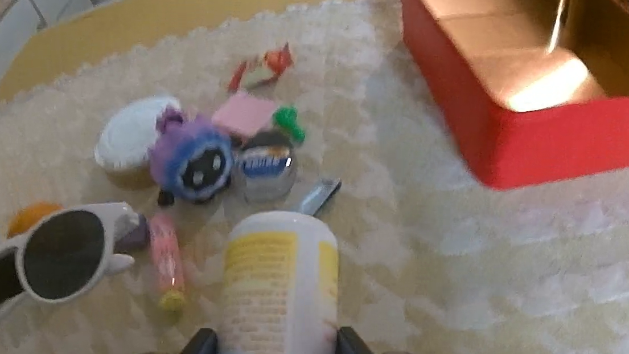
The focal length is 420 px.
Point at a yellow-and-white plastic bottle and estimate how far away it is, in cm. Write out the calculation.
Position in the image: (282, 322)
Edges: (218, 329), (336, 338)
Size in pixels = sqrt((336 - 218)^2 + (338 - 329)^2) = 118 px
True size: about 3.7 cm
Distance from the camera = focal length * true size / size in pixels = 420 * 3.7 / 118 = 13.2 cm
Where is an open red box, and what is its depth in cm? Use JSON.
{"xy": [543, 77], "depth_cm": 26.8}
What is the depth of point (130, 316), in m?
0.239
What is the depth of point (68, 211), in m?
0.163
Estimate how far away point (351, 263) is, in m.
0.226
